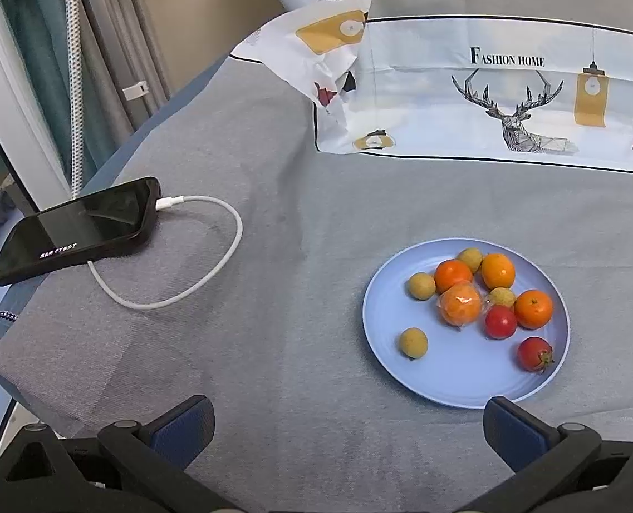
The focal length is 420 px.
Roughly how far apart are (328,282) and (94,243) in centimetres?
24.1

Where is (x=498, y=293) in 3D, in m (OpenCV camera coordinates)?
(0.171, 0.033, 0.363)

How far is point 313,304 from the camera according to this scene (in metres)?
0.415

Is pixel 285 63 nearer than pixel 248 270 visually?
No

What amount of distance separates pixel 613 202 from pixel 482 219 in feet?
0.669

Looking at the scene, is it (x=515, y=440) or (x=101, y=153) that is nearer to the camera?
(x=515, y=440)

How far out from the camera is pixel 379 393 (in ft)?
1.096

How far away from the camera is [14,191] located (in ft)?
2.835

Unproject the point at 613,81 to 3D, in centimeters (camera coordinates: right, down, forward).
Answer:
(48.6, -31.4, 52.2)

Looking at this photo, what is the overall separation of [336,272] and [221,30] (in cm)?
72.7

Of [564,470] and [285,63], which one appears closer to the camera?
[564,470]

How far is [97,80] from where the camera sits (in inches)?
28.15

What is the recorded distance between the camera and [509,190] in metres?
0.500

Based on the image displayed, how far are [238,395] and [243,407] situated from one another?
1.1cm

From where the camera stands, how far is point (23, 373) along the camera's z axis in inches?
8.25

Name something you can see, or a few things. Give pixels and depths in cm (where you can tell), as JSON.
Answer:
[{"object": "pale blue plate", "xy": [453, 384], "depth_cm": 32.6}, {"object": "black phone", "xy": [77, 229], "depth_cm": 28.9}, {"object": "plastic-wrapped orange", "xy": [460, 305], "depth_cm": 35.3}, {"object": "white charging cable", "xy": [239, 233]}]

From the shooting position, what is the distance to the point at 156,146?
369 millimetres

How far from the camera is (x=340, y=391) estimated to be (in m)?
0.342
